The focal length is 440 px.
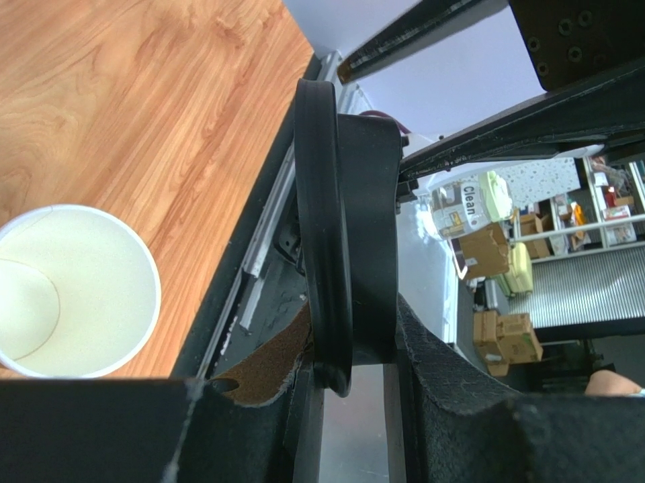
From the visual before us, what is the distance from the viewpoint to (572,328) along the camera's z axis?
392.1cm

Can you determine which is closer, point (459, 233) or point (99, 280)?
point (99, 280)

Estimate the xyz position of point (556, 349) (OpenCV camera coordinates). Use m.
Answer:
(2.523, 1.169, 4.472)

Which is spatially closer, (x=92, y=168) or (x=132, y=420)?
(x=132, y=420)

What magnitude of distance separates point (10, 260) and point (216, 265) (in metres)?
0.172

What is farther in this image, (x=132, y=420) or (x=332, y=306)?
(x=332, y=306)

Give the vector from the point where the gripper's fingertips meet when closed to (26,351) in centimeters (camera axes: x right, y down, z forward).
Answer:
(-19.4, 4.8, 13.4)

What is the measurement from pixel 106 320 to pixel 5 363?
0.240ft

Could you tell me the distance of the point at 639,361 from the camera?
374.1 cm

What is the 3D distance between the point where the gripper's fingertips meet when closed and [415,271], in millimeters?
689

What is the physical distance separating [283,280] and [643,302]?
4420 mm

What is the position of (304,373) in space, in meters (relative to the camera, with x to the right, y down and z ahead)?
(-0.004, 0.026, 0.088)

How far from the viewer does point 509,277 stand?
13.279 ft

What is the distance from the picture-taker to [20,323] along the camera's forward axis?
0.928ft

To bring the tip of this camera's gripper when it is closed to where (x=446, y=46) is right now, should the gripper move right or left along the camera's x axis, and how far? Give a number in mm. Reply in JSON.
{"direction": "right", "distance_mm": 190}

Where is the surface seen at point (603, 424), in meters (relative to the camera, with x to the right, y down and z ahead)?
(0.020, 0.013, 0.030)

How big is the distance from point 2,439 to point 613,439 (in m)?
0.043

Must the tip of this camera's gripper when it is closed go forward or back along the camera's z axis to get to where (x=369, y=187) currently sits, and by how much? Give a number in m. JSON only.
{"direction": "back", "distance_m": 0.051}

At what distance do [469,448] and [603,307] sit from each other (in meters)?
4.657

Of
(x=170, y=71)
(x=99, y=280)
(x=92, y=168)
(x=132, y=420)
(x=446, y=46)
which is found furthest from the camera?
(x=446, y=46)

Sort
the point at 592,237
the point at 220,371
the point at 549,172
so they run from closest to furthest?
the point at 220,371
the point at 549,172
the point at 592,237

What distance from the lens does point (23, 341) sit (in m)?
0.282

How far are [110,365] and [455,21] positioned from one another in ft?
0.727

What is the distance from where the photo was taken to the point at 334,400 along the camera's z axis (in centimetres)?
52.8

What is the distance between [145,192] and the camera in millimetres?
379

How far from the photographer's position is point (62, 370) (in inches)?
9.57

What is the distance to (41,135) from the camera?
31.9 cm
